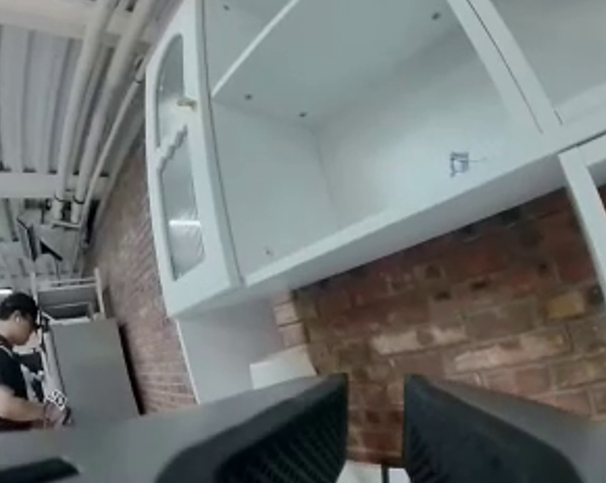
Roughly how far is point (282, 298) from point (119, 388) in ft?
7.369

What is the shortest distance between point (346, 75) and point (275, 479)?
58.0cm

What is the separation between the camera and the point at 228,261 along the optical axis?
0.451 m

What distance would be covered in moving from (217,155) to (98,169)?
2303 millimetres

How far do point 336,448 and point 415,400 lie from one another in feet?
0.114

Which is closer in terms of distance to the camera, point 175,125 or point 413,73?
point 413,73

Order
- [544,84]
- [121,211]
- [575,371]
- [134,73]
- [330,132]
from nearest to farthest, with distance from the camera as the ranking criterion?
[544,84], [575,371], [330,132], [134,73], [121,211]

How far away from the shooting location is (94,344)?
235.2 cm

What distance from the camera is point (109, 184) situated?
9.134 feet

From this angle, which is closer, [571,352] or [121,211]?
[571,352]

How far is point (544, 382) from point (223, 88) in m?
0.732

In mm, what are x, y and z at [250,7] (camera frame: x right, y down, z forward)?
(-145, -542, 644)

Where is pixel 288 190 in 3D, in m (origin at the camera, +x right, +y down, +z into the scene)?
(-0.028, -0.091, 0.570)

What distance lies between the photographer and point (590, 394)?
0.350 meters

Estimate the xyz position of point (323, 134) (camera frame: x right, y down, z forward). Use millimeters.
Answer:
(39, -228, 649)

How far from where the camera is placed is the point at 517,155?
0.185 m

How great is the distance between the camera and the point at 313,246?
13.52 inches

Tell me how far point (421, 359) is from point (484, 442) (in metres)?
0.584

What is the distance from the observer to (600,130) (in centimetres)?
14.1

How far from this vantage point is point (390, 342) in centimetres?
63.8

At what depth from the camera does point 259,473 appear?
72 mm

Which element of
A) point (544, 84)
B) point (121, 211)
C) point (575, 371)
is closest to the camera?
point (544, 84)

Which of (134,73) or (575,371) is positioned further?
(134,73)
